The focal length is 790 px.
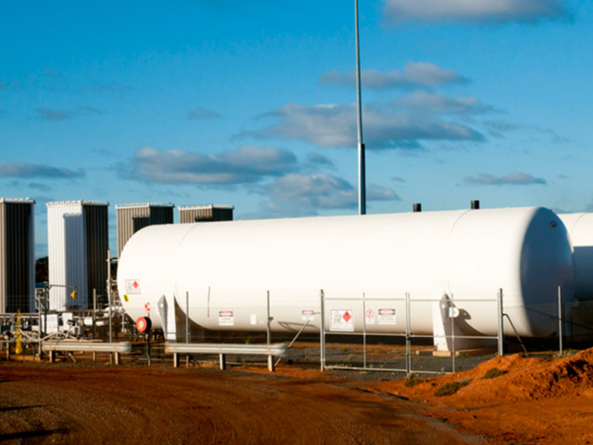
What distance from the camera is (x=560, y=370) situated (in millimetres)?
17613

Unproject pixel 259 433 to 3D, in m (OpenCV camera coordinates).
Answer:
(-0.65, 3.69, 13.90)

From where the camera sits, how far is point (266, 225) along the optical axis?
29007 mm

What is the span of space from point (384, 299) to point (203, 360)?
6.90 meters

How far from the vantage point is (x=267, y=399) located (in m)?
17.8

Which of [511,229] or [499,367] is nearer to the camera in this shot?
[499,367]

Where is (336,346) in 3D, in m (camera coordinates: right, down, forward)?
(1.47, 4.59, 29.21)

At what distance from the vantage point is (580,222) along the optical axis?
29.6m

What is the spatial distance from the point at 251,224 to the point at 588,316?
12401 mm

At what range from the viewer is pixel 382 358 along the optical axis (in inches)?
989

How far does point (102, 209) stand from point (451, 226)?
25.9m

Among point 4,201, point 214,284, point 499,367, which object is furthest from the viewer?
point 4,201

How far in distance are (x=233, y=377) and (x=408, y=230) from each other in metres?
7.55

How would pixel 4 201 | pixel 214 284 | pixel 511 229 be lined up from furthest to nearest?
pixel 4 201 → pixel 214 284 → pixel 511 229

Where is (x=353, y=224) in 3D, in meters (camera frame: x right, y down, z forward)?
(1.94, 0.06, 26.97)

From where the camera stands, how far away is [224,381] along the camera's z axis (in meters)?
20.9

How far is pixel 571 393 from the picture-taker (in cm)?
1685

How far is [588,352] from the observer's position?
18741 millimetres

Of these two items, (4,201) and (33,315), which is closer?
(33,315)

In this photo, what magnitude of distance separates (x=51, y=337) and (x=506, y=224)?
1779 cm

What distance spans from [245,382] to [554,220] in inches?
430

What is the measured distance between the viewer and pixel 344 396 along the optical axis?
715 inches

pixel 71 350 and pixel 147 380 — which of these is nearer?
pixel 147 380
